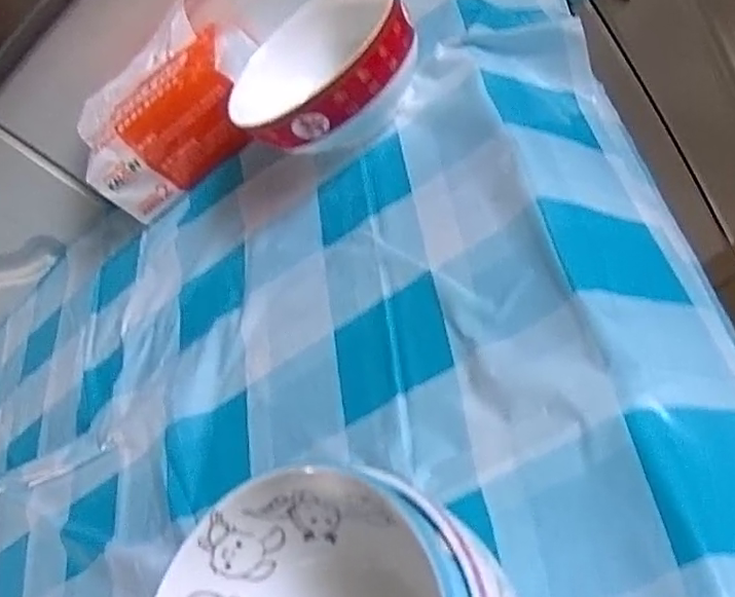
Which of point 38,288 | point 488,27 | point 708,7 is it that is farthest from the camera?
point 38,288

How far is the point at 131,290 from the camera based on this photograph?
1.738ft

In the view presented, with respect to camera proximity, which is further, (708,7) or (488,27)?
(708,7)

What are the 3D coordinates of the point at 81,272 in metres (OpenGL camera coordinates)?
(-0.241, 0.029, -0.618)

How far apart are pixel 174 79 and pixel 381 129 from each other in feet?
0.526

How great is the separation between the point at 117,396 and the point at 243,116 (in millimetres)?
187

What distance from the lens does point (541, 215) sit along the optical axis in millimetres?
308

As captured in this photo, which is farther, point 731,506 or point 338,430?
point 338,430

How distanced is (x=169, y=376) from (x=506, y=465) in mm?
241

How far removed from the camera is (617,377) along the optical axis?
248 millimetres

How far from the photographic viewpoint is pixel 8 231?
64.7cm

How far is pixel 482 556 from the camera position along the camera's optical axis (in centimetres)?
19.0

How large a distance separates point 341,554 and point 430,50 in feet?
1.056

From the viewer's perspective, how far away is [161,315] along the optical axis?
47.8cm

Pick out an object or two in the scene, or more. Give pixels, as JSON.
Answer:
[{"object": "red-banded bowl", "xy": [330, 72]}]

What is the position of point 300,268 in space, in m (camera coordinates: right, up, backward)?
(-0.035, 0.016, -0.402)

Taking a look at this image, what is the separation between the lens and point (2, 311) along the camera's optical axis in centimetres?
70.6

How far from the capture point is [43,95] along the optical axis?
1.853ft
